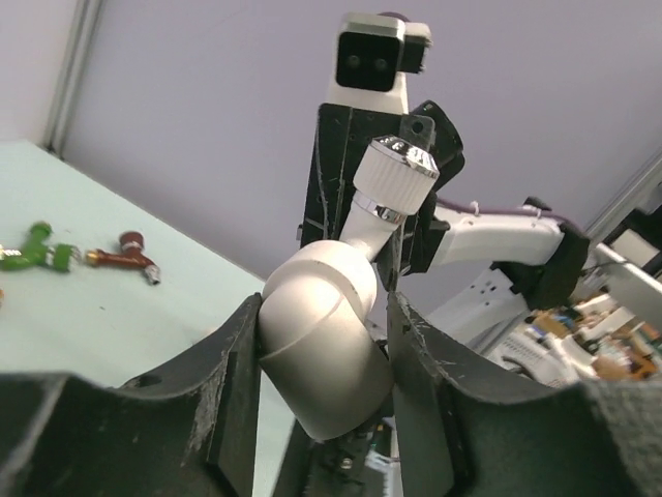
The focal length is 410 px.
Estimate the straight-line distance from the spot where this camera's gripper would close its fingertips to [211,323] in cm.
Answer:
56.3

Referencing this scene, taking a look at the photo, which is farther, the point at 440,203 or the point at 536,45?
the point at 536,45

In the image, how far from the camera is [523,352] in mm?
1086

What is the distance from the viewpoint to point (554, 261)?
0.490 metres

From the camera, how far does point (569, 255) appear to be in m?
0.481

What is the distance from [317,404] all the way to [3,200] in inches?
29.17

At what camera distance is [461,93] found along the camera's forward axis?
720 millimetres

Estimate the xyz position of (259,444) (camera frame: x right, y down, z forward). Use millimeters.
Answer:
(-101, 257, 535)

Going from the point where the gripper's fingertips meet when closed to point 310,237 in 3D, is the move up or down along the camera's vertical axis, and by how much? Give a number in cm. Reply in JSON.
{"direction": "up", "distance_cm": 2.7}

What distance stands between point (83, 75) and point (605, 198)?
104.6 centimetres

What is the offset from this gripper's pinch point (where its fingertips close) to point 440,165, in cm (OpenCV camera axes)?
(9.4, -9.3, 20.2)

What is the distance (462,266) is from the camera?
0.856 m

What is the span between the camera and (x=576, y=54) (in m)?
0.674

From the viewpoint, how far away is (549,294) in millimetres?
513

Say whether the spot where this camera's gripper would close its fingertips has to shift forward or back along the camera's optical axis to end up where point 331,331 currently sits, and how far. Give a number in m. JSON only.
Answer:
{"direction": "back", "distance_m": 0.030}

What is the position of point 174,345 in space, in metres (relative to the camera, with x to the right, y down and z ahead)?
(-0.234, 0.137, 0.588)

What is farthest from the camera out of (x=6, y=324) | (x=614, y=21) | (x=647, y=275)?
(x=647, y=275)

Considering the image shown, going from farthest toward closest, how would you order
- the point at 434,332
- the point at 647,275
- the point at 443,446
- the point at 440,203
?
the point at 647,275
the point at 440,203
the point at 434,332
the point at 443,446

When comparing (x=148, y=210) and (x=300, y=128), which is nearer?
(x=300, y=128)

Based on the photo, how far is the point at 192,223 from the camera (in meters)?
0.883

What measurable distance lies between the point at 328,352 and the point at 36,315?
547 mm

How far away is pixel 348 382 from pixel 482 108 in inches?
28.50

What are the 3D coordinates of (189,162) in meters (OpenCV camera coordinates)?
(-0.300, -0.185, 0.834)

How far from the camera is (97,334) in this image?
0.534 metres

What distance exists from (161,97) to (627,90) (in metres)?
0.851

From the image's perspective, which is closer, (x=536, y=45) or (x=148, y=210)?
(x=536, y=45)

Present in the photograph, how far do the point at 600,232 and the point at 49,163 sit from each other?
107.3 centimetres
